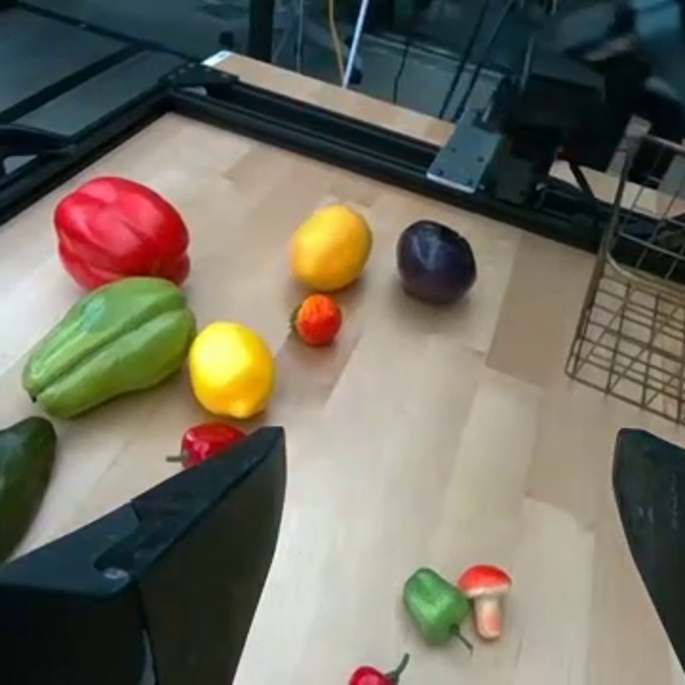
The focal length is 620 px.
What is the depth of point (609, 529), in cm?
38.8
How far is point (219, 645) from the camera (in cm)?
7.9
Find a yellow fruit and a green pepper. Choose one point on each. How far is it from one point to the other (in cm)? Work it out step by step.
Yellow fruit: pixel (332, 238), depth ≈ 46.8 cm
Green pepper: pixel (438, 606), depth ≈ 30.8 cm
Difference in the image plane ≈ 22.4 cm
Depth difference = 46.8 - 30.8 = 16.0 cm
Distance = √(difference in the image plane² + depth difference²) = √(22.4² + 16.0²) = 27.5 cm
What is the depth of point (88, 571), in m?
0.06
